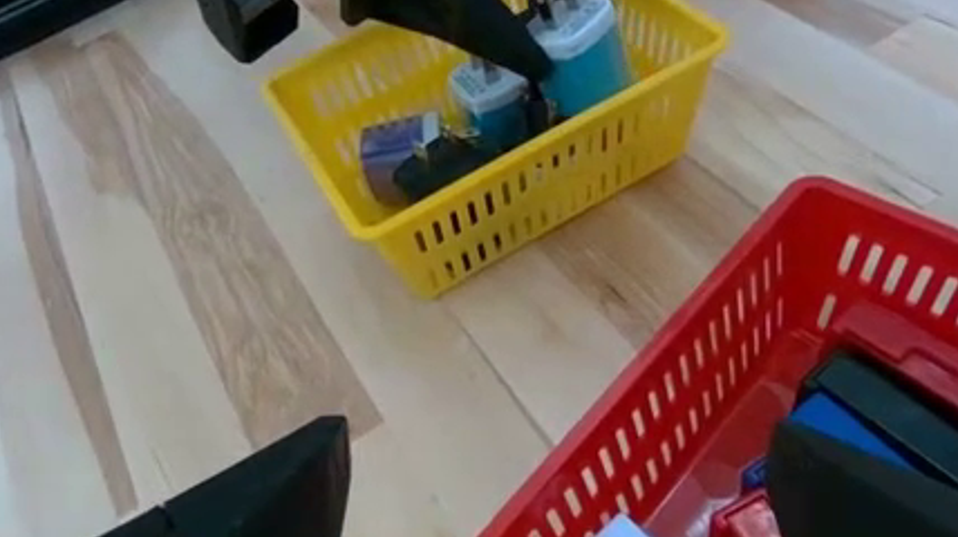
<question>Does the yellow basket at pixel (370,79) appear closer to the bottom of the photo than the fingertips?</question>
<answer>No.</answer>
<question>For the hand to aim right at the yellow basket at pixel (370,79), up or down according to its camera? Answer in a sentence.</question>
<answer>For the fingers to point right at the yellow basket at pixel (370,79), the wrist-cam view says move up.</answer>
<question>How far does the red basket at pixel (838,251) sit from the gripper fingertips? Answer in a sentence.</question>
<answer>Measured from the fingertips, the red basket at pixel (838,251) is 0.148 meters away.</answer>
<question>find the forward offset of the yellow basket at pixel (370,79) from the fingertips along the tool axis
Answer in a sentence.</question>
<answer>Along the gripper's pointing direction, the yellow basket at pixel (370,79) lies ahead of the fingertips by 0.248 meters.</answer>
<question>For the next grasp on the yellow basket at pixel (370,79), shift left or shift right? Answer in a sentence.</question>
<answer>In the photo, the yellow basket at pixel (370,79) is found to the left of the gripper.</answer>
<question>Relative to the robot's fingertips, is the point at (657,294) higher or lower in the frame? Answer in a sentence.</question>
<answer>The point at (657,294) is higher in the frame.</answer>
